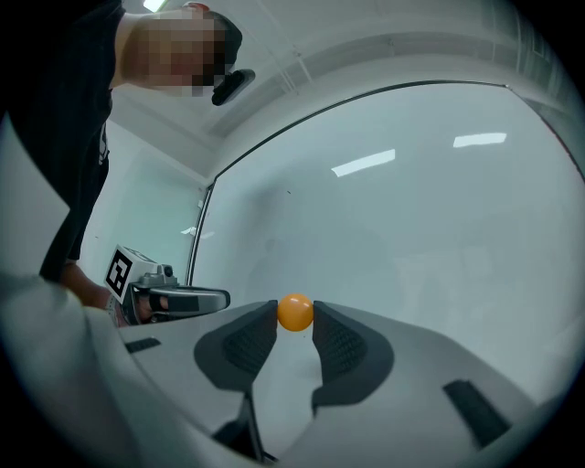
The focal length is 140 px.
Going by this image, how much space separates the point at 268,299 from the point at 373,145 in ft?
1.090

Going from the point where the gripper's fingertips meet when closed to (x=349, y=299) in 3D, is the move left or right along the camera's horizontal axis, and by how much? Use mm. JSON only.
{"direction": "right", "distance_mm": 79}

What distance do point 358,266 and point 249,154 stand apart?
1.626ft

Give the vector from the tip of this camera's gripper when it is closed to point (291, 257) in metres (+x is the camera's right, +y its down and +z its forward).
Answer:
(0.002, -0.012, 0.120)

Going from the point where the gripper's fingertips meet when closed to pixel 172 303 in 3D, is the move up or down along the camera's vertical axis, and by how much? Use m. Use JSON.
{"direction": "down", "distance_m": 0.035}

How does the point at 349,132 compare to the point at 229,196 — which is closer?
the point at 349,132

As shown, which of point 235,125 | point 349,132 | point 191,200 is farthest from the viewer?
point 235,125

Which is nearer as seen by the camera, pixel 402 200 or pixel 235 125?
pixel 402 200

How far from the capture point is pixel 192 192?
1.402 metres

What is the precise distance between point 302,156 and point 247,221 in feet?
0.652

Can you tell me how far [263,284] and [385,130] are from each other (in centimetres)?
37.3

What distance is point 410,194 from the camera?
154 mm

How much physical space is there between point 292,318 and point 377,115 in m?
0.384

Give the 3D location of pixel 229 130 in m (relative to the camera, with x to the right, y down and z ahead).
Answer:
(-1.082, -1.737, 1.897)

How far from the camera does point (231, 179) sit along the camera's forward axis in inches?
18.04

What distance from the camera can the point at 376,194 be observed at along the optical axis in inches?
7.15

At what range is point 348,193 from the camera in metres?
0.205

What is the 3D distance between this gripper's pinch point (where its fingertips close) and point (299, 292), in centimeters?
10.2

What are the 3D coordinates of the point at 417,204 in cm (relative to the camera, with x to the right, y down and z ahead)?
(16.5, -3.8, 14.7)

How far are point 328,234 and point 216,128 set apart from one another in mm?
2670

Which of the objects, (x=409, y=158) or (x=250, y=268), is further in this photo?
(x=250, y=268)

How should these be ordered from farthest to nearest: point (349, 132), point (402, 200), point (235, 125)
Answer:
point (235, 125), point (349, 132), point (402, 200)

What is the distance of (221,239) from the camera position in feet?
1.209

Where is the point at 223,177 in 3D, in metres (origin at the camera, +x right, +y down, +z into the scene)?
(-0.294, -0.230, 0.518)

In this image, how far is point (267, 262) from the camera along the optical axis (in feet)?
0.825

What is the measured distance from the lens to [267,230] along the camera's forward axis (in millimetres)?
275

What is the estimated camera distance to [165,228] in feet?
3.677
